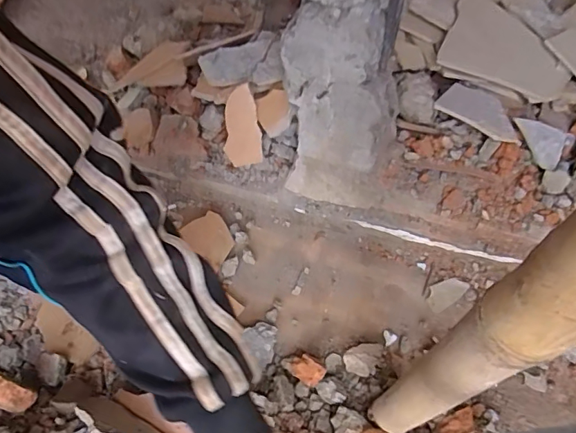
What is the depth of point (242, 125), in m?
0.921
